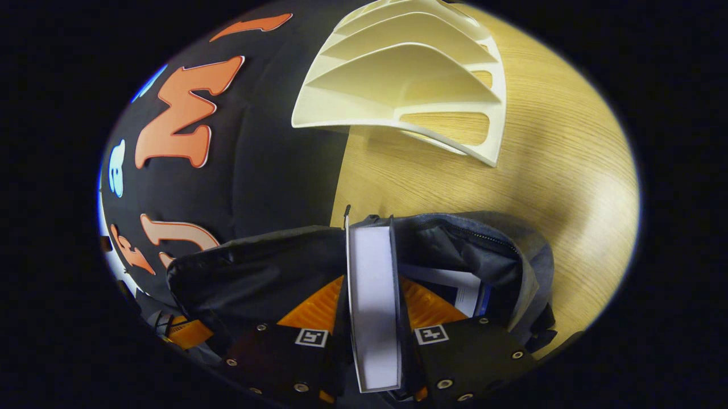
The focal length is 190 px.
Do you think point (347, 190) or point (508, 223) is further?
point (347, 190)

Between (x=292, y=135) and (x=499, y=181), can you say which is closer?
(x=499, y=181)

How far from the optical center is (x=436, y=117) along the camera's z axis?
21.3 centimetres

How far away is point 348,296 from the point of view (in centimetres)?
11.0

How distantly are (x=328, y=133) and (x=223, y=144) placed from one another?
0.948 feet

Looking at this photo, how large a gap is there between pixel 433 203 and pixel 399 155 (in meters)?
0.118

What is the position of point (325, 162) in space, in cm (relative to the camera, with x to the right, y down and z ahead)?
(-11.6, -15.0, 49.8)

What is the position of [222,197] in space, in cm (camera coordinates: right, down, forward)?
(-37.7, -3.5, 36.8)

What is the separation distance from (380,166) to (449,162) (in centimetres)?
16.1

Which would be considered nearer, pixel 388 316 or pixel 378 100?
pixel 388 316

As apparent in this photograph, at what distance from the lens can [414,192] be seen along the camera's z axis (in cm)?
26.5

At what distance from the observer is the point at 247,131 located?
33.5 cm

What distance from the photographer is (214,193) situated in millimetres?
350

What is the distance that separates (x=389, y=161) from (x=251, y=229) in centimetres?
43.8

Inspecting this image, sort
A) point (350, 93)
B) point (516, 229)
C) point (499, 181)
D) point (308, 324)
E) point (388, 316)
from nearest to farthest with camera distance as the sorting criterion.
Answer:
point (308, 324), point (388, 316), point (516, 229), point (499, 181), point (350, 93)

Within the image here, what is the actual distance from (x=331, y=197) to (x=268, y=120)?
0.329 metres

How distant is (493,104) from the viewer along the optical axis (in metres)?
0.131

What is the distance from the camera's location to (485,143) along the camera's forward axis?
0.515ft

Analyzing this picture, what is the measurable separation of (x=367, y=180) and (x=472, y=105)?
0.280 m

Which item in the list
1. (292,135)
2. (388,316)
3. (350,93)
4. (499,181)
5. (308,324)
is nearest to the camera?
(308,324)

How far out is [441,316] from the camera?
0.076 m

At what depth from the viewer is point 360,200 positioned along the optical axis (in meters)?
0.423

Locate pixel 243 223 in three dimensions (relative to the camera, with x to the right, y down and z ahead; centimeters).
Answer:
(-35.1, 4.8, 43.7)
